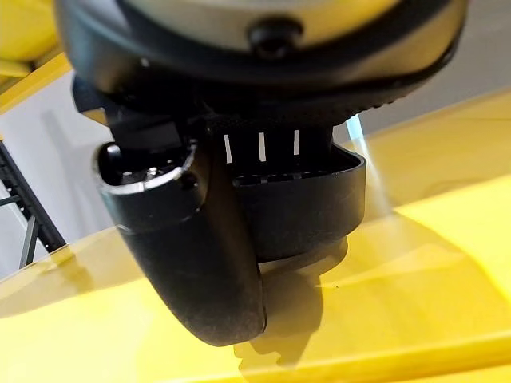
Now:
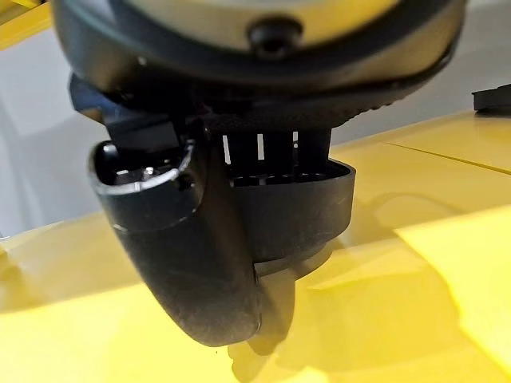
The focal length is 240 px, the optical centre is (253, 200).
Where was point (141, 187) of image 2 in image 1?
on the gripper
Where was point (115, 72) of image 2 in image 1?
on the gripper
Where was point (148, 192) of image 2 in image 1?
on the gripper
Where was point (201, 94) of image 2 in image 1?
on the gripper
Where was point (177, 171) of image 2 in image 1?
on the gripper
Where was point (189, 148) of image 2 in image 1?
on the gripper
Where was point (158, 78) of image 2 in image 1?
on the gripper
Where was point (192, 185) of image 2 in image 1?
on the gripper
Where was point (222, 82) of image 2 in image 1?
on the gripper
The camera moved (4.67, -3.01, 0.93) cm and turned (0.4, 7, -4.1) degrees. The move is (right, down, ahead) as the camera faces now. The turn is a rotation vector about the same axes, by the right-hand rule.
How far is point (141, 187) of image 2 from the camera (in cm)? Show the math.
Match in image 1: it moves with the camera, so can't triangulate
Depth ≈ 5.3 cm
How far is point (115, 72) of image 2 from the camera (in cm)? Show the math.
Match in image 1: it moves with the camera, so can't triangulate
Depth ≈ 4.8 cm
